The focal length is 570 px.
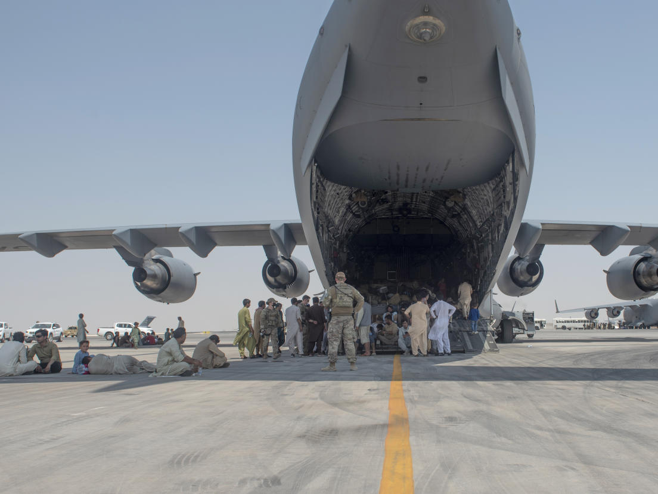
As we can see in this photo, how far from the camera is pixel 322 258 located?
40.8ft

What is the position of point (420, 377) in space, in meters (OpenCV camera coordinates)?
(1.18, 1.68, 7.33)

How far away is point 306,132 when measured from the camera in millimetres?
9555

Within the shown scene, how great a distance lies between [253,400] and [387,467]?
106 inches

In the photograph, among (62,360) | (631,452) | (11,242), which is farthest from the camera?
(11,242)

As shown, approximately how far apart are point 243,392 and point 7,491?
3581mm

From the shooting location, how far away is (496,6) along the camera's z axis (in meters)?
7.35

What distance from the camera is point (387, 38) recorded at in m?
7.48

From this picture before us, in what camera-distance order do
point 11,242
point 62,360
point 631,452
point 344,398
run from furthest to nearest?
point 11,242
point 62,360
point 344,398
point 631,452

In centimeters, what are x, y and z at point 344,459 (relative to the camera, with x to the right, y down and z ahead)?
(8, 115, 307)

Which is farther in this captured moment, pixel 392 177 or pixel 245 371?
pixel 392 177

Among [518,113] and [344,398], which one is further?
[518,113]

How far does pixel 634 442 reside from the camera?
3.45 m

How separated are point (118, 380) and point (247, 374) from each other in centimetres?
178

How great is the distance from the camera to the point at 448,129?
9.78 m

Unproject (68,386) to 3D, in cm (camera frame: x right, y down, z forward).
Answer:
(-333, 178, 711)

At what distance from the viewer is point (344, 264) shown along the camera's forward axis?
53.3 feet

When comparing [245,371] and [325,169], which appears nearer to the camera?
[245,371]

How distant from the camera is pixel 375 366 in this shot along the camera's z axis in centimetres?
948

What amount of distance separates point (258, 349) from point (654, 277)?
12.2m

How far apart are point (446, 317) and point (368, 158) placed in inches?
152

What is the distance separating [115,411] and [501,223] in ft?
30.5

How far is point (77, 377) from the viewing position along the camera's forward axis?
27.9 ft
